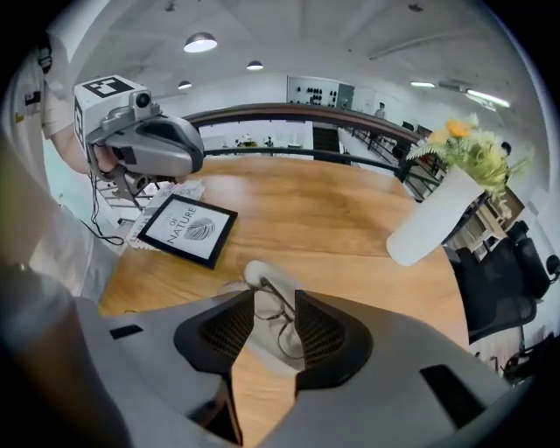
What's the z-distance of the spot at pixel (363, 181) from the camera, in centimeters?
around 50.6 centimeters

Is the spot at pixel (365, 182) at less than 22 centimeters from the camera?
no

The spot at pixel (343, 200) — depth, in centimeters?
around 41.4 centimeters

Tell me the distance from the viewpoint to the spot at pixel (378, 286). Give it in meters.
around 0.236 meters

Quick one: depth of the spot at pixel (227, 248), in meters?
around 0.283 meters

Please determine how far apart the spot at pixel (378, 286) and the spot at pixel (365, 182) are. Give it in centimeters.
around 44.9 centimeters

